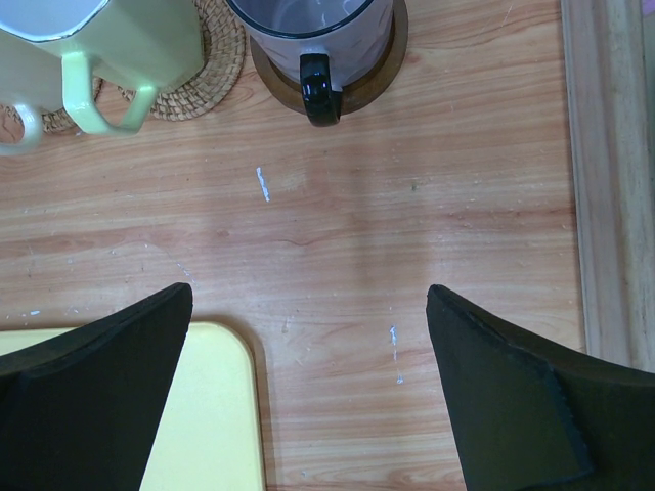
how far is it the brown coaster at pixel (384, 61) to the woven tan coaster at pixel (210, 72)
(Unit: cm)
12.6 cm or so.
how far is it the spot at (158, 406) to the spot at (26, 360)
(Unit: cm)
5.2 cm or so.
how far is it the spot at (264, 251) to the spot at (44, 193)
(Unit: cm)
19.0 cm or so.
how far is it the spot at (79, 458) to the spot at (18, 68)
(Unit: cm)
27.6 cm or so.
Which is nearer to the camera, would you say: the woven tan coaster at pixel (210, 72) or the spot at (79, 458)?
The spot at (79, 458), it seems.
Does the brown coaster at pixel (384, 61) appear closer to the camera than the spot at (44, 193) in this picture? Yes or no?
yes
